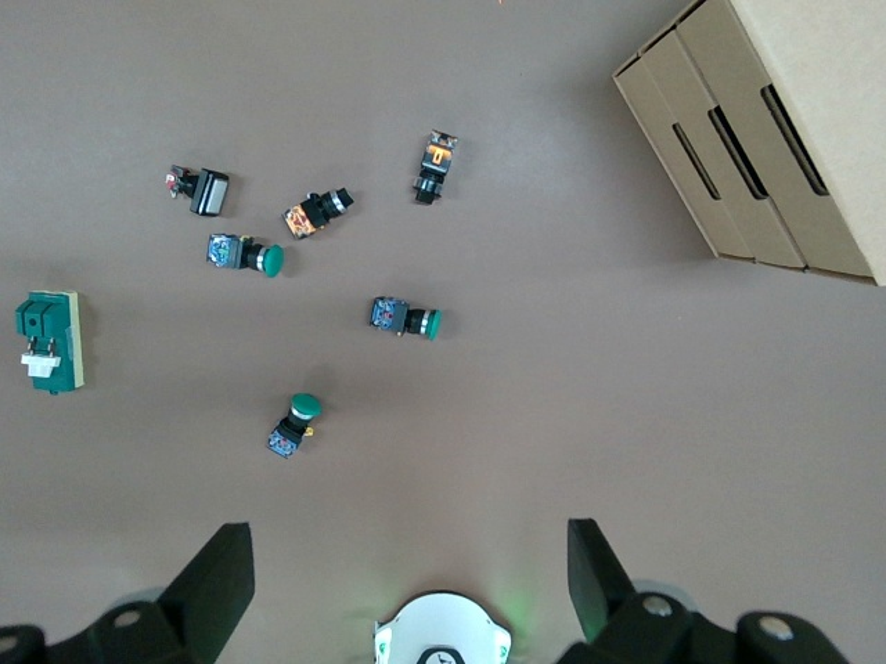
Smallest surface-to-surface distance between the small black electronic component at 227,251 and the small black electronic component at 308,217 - 22 mm
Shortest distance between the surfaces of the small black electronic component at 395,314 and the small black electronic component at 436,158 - 111 mm
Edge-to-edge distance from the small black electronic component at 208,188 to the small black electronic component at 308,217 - 71 mm
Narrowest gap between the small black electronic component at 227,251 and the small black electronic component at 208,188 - 22 mm
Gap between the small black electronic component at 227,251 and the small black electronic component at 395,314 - 114 mm
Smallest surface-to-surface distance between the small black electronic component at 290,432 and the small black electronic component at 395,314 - 120 mm
